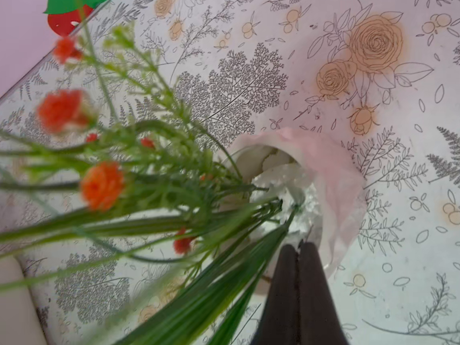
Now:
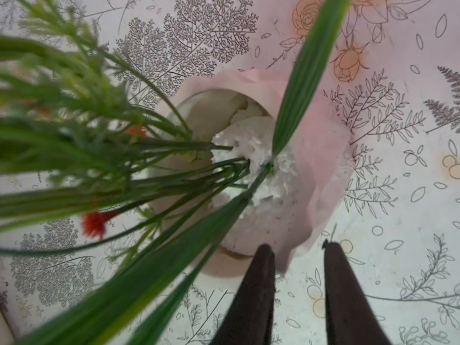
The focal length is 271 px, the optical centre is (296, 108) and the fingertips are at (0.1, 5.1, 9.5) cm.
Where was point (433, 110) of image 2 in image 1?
[434, 163]
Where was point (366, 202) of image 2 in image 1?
[377, 241]
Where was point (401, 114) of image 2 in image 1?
[407, 165]
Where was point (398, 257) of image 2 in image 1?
[406, 293]
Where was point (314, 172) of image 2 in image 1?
[333, 212]
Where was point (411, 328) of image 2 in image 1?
out of view
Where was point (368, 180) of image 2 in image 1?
[379, 221]
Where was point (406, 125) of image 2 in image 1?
[411, 175]
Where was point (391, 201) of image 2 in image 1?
[399, 241]
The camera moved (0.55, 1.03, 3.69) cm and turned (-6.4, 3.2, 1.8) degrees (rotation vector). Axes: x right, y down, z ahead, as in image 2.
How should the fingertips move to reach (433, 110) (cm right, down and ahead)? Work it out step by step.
In image 1: (434, 163)
Lens distortion: small
Corrected for the turn = (434, 163) rotated by (6.4, -3.2, -1.8) degrees = (415, 127)
Parallax in x = 415 - 433 = -18 px
Pixels from centre = 415 - 296 = 119 px
Depth = (focal length × move right - pixels from centre × move ahead) / parallax = (271 × 0.55 - 119 × 3.69) / (-18) = (149.05 - 439.11) / (-18) = -290.06 / (-18) = 16.1 cm
Right of the camera = (x - centre x) × depth / focal length = (433 - 296) × 16.1 / 271 = 8.1 cm
Down from the camera = (y - centre y) × depth / focal length = (110 - 108) × 16.1 / 271 = 0.1 cm
Offset = (right, down, depth) - fingertips = (8.1, 0.1, 16.1) - (0.1, 5.1, 9.5) = (8.0, -5.0, 6.6) cm
Would closing now pinch that exact spot? no
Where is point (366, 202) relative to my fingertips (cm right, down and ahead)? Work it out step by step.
In image 1: (377, 241)
Lens distortion: small
Corrected for the turn = (377, 241) rotated by (6.4, -3.2, -1.8) degrees = (361, 201)
Parallax in x = 361 - 366 = -5 px, too small to triangulate
Estimated depth ≈ 16.7 cm
Right of the camera ≈ 4.3 cm
Down from the camera ≈ 5.4 cm
Offset = (right, down, depth) - fingertips = (4.3, 5.4, 16.7) - (0.1, 5.1, 9.5) = (4.2, 0.3, 7.2) cm
Would closing now pinch that exact spot? no
